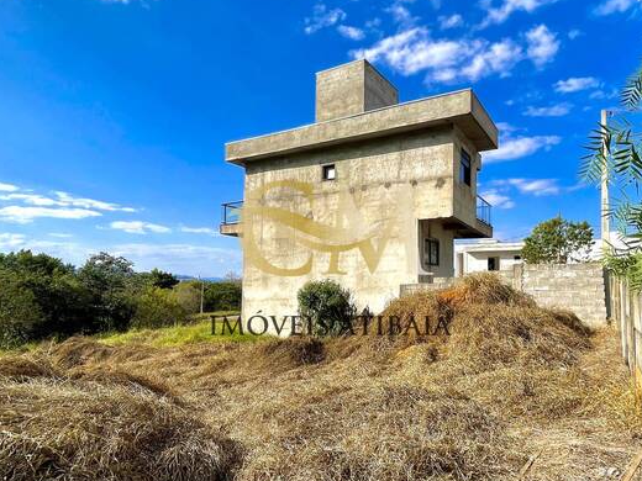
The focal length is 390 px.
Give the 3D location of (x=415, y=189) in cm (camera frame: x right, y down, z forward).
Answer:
(229, -124, 944)

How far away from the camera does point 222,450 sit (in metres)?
2.86

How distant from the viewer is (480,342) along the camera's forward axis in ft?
19.5

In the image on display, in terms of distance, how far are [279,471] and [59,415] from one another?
1428mm

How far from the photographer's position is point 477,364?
5371 millimetres

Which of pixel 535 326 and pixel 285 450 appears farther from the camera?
pixel 535 326

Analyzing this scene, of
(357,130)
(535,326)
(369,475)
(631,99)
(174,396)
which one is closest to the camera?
(631,99)

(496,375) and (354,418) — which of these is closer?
(354,418)

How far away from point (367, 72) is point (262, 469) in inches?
419

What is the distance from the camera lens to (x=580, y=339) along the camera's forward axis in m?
6.28

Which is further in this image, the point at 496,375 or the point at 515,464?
the point at 496,375

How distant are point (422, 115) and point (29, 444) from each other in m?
8.99

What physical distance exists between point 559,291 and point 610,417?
4.88 m

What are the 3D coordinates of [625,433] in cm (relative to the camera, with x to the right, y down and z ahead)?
(244, 154, 301)

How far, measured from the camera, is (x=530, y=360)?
5.30 metres

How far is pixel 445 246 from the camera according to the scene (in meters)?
10.8

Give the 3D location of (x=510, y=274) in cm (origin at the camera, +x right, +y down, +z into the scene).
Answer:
(402, 71, 815)

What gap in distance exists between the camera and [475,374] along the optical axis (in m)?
5.14

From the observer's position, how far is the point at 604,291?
7482mm

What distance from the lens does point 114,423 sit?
253cm

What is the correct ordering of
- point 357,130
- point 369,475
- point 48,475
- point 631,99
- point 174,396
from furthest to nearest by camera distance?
1. point 357,130
2. point 174,396
3. point 369,475
4. point 48,475
5. point 631,99

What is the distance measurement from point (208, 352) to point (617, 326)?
777cm

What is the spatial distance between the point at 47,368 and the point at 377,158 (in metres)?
8.26
